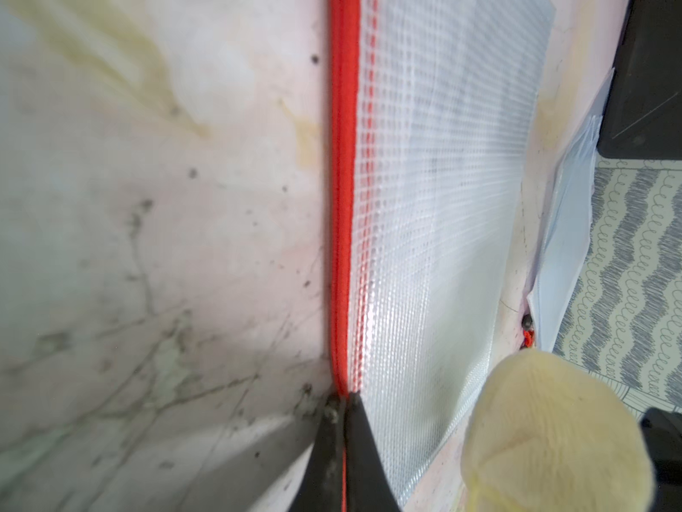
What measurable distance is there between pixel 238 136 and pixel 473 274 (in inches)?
5.10

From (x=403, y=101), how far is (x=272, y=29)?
0.037 metres

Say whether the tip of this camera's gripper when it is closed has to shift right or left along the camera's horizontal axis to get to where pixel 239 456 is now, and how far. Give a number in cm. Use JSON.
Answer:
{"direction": "left", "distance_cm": 2.6}

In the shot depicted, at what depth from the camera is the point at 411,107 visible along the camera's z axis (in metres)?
0.078

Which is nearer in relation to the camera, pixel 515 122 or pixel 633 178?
pixel 515 122

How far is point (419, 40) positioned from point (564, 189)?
1.005 feet

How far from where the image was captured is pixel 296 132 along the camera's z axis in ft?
0.201

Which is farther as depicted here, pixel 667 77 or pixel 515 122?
pixel 667 77

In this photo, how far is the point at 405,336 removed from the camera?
11.2cm

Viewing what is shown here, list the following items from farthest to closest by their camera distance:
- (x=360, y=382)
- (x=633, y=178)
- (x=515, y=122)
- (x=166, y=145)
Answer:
(x=633, y=178) > (x=515, y=122) > (x=360, y=382) > (x=166, y=145)

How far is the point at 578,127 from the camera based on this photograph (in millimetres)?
284

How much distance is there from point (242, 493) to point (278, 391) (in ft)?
0.084

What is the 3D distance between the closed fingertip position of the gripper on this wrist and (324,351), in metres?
0.025

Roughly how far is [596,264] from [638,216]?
0.308ft

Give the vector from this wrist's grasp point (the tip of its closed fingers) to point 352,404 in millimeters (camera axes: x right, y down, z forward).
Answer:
(2, -7, -9)

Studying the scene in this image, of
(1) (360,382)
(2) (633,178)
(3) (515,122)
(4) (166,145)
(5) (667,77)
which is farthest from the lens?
(2) (633,178)

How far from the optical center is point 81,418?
0.047 meters

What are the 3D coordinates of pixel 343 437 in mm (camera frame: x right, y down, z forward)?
(1, 45, 77)

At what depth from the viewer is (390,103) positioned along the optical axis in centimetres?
7.4

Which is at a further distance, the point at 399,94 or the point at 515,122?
the point at 515,122

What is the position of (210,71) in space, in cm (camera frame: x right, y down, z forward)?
(-2.2, -2.9, 4.8)

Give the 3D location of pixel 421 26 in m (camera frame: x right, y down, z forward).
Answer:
(0.021, -0.056, 0.073)

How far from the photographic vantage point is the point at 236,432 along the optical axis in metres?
0.069

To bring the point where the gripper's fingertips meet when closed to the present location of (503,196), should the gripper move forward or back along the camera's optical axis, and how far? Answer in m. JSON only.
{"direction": "forward", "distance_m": 0.055}

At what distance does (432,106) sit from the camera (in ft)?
0.277

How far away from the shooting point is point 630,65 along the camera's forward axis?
361mm
